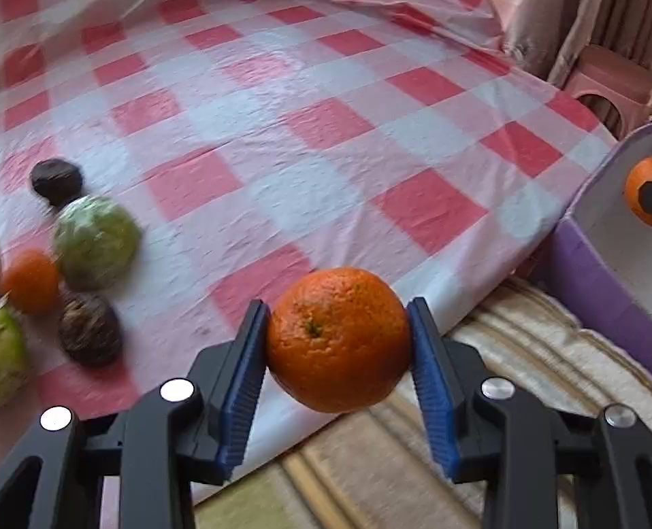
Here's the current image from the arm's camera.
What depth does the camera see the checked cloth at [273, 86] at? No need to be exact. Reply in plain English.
About 344 mm from the camera.
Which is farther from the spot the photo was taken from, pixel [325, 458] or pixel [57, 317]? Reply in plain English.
I think pixel [57, 317].
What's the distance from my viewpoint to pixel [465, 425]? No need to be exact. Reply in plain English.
72 mm.
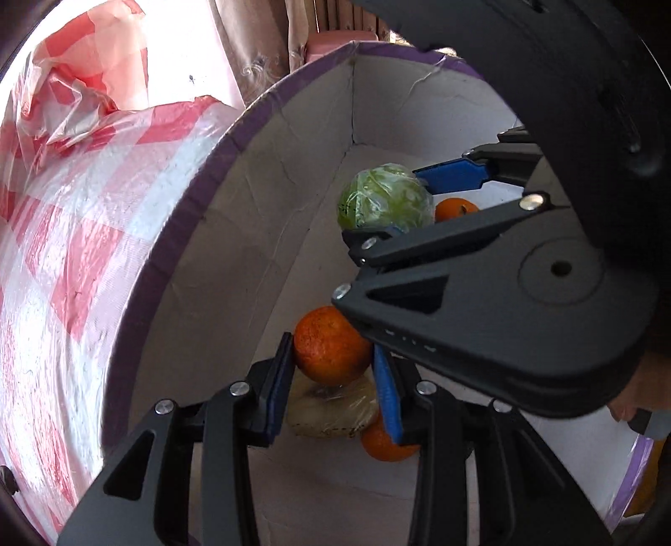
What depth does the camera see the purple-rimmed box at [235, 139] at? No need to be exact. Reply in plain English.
About 97 mm from the camera.
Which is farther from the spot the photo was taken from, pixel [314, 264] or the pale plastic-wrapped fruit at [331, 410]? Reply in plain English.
I think pixel [314, 264].
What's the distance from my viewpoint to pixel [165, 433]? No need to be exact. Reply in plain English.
50 mm.
